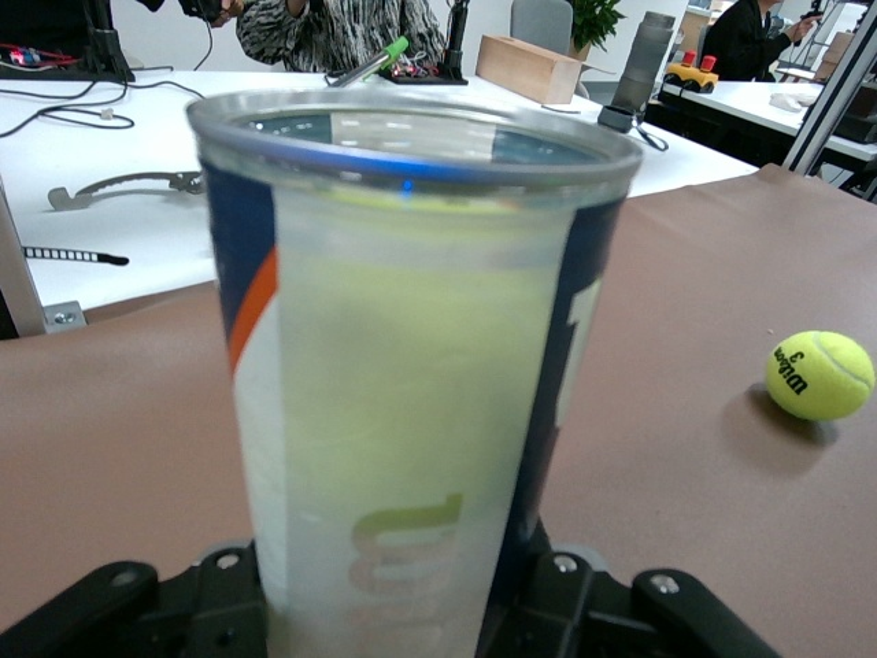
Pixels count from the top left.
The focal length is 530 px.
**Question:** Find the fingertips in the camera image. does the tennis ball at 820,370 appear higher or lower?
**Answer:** higher

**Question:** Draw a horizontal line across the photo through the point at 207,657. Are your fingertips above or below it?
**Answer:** above

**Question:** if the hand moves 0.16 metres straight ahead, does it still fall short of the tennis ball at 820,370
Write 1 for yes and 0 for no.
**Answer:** 1

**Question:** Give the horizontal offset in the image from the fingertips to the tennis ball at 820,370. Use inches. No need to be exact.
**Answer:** right: 11 inches

